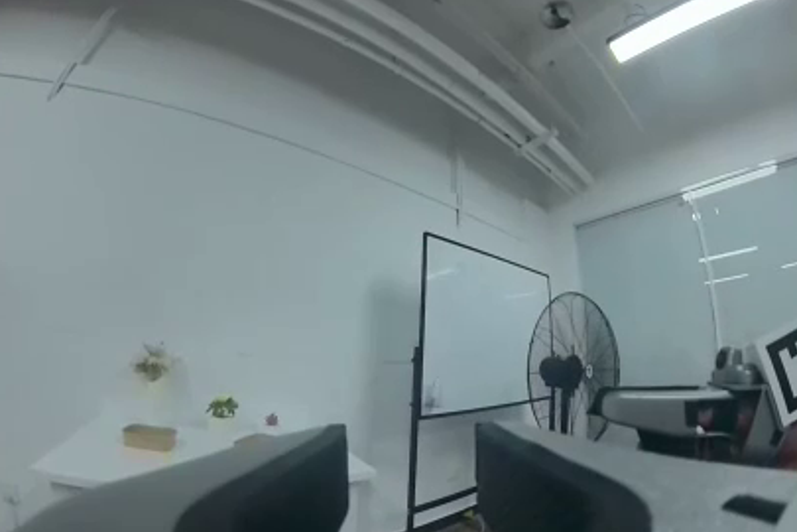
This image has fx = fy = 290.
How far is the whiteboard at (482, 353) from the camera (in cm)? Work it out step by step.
Actual size ≈ 89.7 cm
Edges: (480, 409), (487, 255)
Size in pixels = √((487 - 480)² + (409 - 255)²) = 154 px
Depth = focal length × actual size / size in pixels = 290 × 89.7 / 154 = 168.9 cm
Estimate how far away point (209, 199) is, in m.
1.171
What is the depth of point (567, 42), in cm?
205.9
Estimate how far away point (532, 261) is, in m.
2.743
